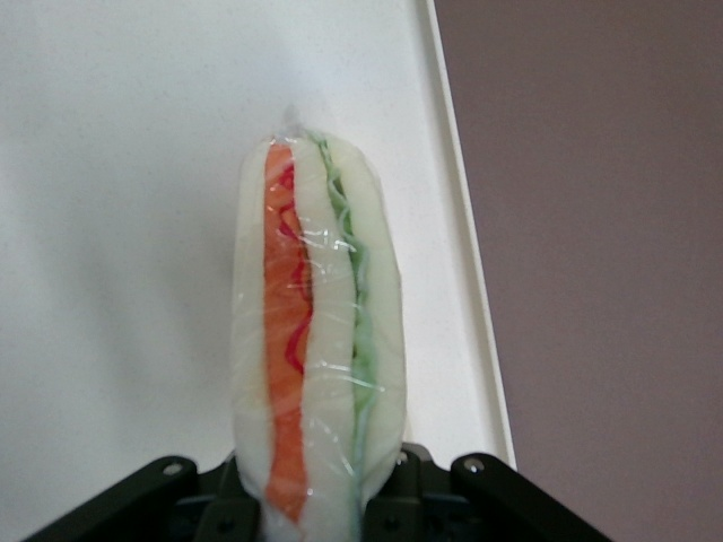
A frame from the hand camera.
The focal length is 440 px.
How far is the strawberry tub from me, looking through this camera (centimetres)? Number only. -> Not in frame
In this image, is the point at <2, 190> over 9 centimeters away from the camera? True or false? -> True
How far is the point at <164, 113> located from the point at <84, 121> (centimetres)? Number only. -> 3.2
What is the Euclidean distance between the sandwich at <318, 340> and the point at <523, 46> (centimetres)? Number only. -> 18.7
